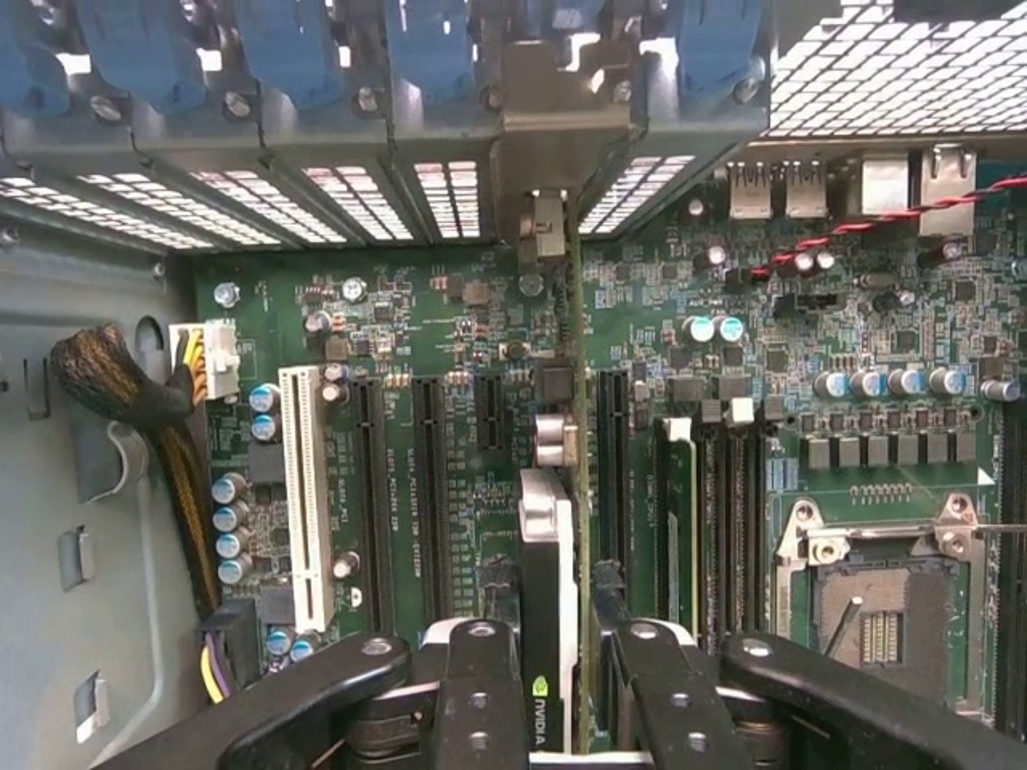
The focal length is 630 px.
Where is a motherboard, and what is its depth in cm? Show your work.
Pixel: (796, 429)
Edge pixels: (208, 414), (1002, 462)
Size in the image = sqrt((1002 - 208)^2 + (462 - 414)^2) = 795 px
Physical size: about 27.6 cm
Distance from the camera = focal length * physical size / size in the image = 630 * 27.6 / 795 = 21.9 cm
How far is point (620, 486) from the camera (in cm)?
21.3
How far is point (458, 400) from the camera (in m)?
0.21
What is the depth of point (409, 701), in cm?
9.0
